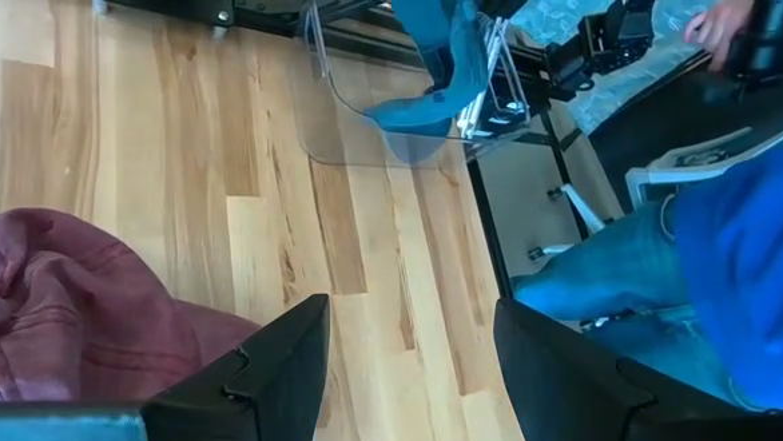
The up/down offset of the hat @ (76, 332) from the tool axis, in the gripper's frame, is 0.070 meters down.
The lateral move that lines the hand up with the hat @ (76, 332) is 0.178 meters to the left.
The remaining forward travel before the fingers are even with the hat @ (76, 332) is 0.107 meters.
